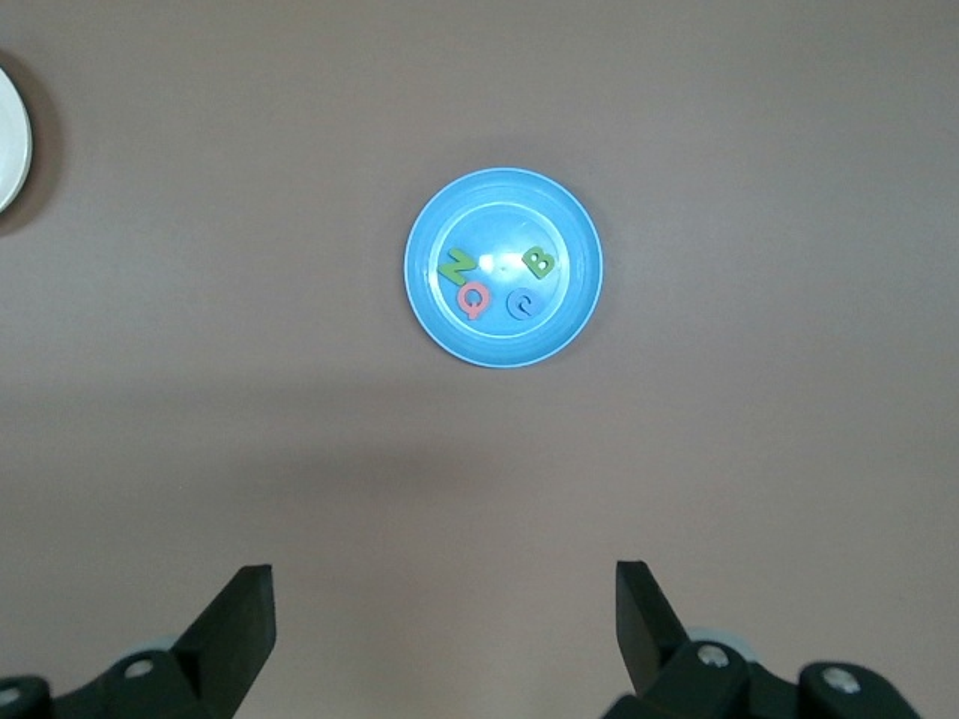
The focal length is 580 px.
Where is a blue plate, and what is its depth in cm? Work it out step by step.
Location: (504, 255)
Edges: (503, 168), (503, 367)
Size in pixels = 367 − 168 = 199 px
Physical size ≈ 19.8 cm
Distance = focal length × physical size / size in pixels = 580 × 19.8 / 199 = 57.7 cm
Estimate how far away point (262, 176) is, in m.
0.598
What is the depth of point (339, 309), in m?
0.610
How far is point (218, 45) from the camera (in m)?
0.587
